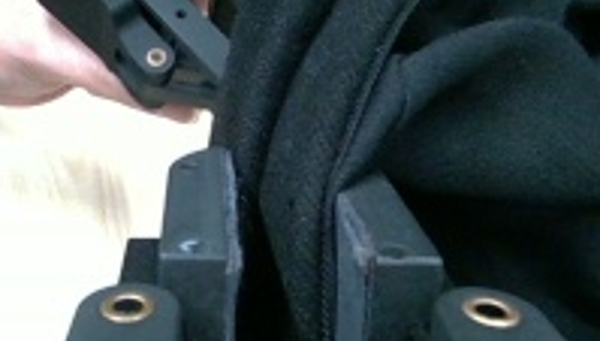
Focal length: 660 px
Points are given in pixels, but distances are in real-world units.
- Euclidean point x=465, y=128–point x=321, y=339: 3.8 cm
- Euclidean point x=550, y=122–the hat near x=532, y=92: 0.5 cm
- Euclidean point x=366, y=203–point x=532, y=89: 3.4 cm
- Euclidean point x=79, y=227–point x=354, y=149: 26.0 cm
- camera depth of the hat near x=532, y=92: 9.8 cm
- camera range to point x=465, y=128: 9.8 cm
